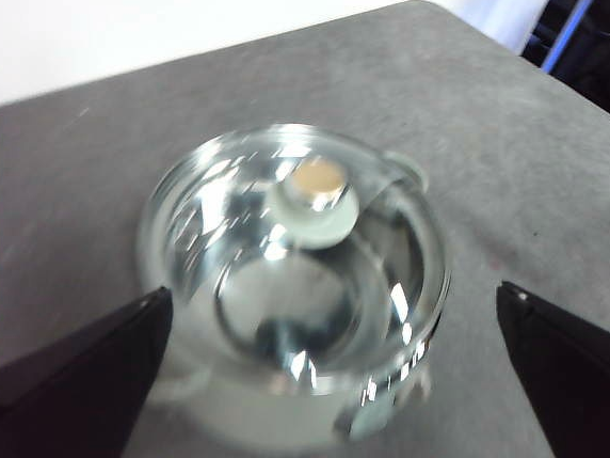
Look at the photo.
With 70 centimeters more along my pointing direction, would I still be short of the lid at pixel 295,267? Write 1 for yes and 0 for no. 0
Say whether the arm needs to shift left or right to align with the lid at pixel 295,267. left
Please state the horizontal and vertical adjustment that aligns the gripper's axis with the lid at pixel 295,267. left 4.2 centimeters, then down 17.3 centimeters
